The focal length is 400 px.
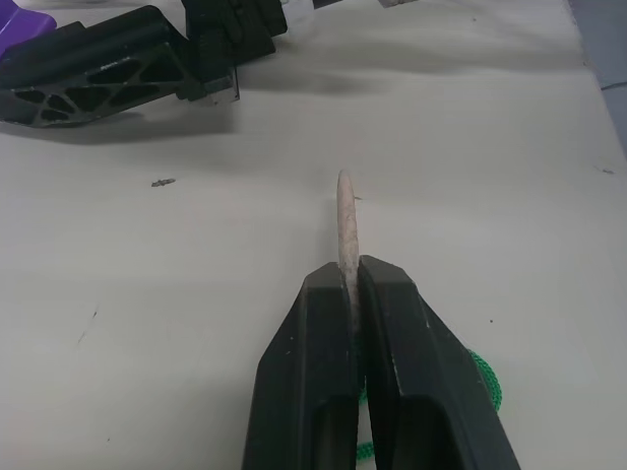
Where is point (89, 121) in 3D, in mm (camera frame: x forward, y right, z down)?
(149, -84, -43)

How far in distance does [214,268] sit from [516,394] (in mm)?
88

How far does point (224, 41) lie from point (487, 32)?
122 mm

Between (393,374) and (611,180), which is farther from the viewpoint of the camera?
(611,180)

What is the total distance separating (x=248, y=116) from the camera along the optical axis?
0.156 metres

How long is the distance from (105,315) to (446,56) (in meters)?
0.168

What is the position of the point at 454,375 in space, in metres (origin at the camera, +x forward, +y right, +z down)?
(0.062, 0.022, 0.022)

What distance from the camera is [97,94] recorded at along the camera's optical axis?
13.5cm

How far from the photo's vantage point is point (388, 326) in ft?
0.216

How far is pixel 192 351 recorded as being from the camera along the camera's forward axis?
0.107 m

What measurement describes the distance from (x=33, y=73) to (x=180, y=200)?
0.061 meters

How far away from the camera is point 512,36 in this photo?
18.4cm

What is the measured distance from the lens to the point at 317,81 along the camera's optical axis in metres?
0.165

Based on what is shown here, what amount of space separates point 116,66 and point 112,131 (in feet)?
0.103

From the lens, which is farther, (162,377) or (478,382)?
(162,377)

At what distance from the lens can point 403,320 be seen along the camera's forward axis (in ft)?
0.221

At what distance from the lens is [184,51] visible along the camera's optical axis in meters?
0.133

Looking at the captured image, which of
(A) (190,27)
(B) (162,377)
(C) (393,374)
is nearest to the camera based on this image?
(C) (393,374)

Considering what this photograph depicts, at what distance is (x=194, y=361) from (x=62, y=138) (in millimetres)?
104

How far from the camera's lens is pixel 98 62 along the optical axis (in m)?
0.126

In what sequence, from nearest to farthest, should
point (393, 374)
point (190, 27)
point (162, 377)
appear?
point (393, 374)
point (162, 377)
point (190, 27)

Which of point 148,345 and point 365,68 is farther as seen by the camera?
point 365,68

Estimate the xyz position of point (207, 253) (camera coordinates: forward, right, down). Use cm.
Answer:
(12.3, -3.2, 0.6)
